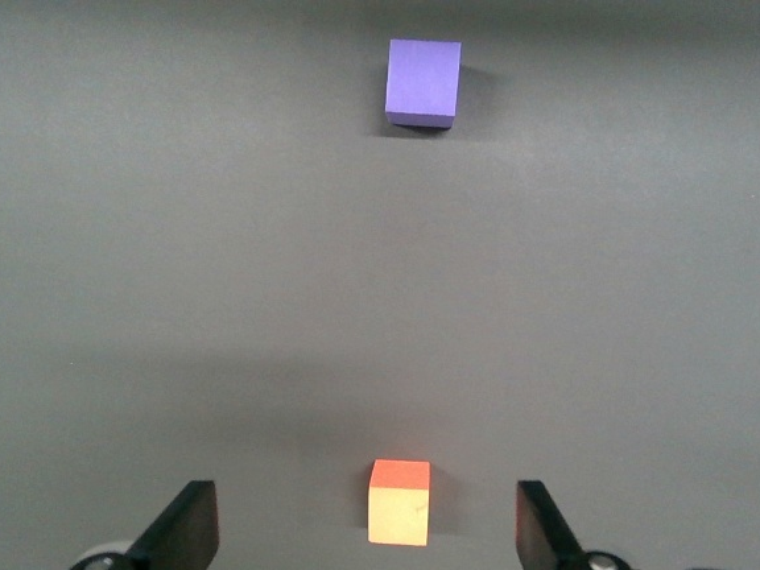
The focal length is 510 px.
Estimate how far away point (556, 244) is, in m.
0.509
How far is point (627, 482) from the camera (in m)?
0.547
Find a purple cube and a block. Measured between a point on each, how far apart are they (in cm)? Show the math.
Purple cube: at (422, 71), depth ≈ 44.1 cm
Block: at (400, 484), depth ≈ 51.6 cm
Difference across the image ≈ 38.3 cm
Depth difference = 51.6 − 44.1 = 7.5 cm
Straight-line distance = √(difference across the image² + depth difference²) = √(38.3² + 7.5²) = 39.0 cm
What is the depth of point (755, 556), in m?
0.551
